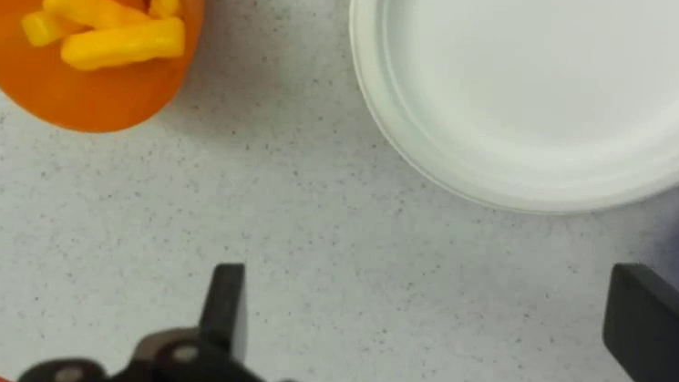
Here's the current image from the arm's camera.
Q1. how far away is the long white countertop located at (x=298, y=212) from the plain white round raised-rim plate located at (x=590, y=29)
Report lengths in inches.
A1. 6.1 inches

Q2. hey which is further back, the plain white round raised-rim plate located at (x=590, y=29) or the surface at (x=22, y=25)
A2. the plain white round raised-rim plate located at (x=590, y=29)

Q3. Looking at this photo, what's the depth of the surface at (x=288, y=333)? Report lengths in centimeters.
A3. 37.6 centimeters

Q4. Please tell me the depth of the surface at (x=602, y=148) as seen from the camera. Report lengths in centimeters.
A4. 31.2 centimeters

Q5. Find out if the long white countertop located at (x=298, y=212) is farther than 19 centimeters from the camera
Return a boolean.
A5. true

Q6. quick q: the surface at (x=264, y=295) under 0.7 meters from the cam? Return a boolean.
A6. true

